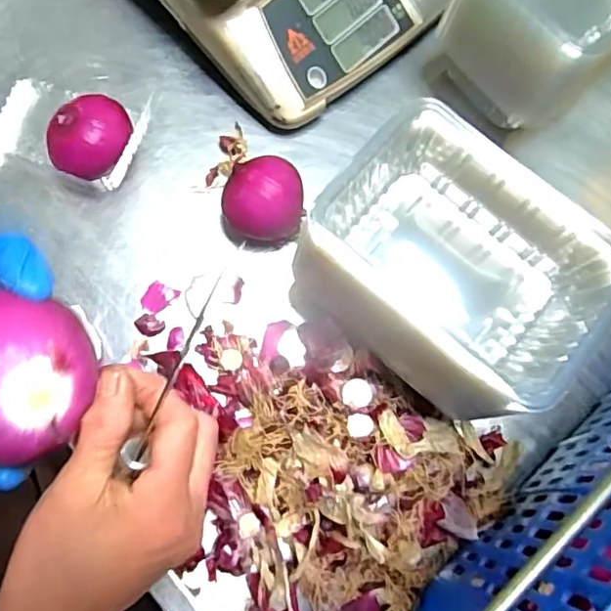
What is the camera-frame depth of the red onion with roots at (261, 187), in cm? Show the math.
Edge pixels: (238, 126), (238, 244)
True size across the view ≈ 10.1 cm
Size in pixels = 244 - 126 = 118 px
Focal length ≈ 580 px
Distance = focal length × true size / size in pixels = 580 × 10.1 / 118 = 49.6 cm
